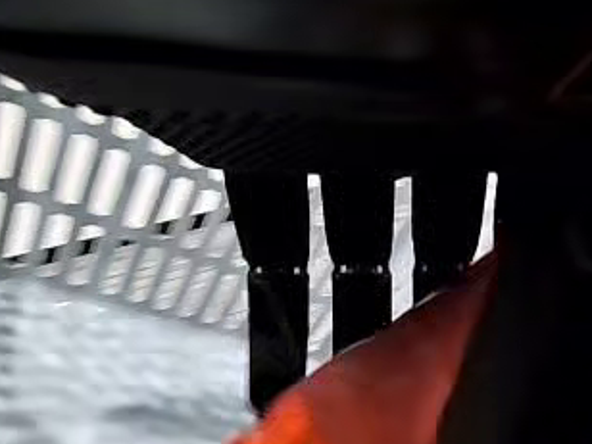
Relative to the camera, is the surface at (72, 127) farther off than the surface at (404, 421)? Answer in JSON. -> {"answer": true}
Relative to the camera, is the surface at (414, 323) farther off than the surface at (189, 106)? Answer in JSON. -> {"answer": true}
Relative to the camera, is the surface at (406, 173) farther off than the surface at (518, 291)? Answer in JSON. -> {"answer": true}
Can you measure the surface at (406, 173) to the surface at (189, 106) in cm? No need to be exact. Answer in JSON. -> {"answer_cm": 4}
